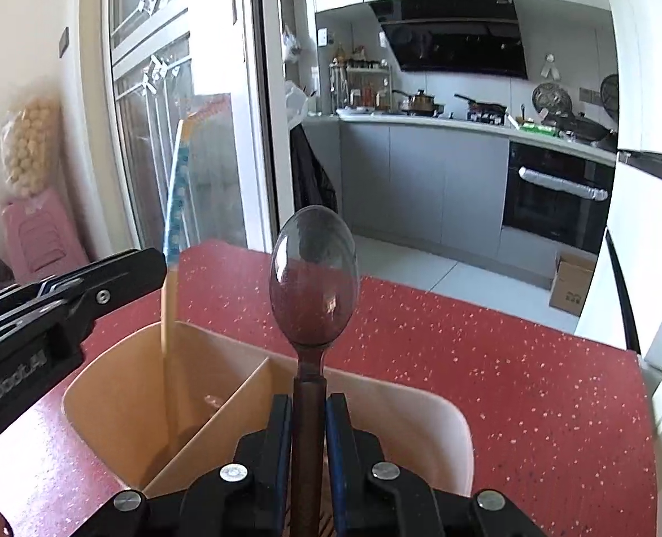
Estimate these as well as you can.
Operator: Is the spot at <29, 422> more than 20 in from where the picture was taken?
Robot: no
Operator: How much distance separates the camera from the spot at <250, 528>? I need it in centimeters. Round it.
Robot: 6 cm
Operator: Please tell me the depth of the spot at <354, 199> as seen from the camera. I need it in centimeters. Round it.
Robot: 209 cm
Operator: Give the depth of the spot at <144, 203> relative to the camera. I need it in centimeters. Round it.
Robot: 94 cm
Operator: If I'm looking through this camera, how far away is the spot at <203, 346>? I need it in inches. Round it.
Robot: 6 in
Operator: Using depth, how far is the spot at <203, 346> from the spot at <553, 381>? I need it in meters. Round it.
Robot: 0.32 m
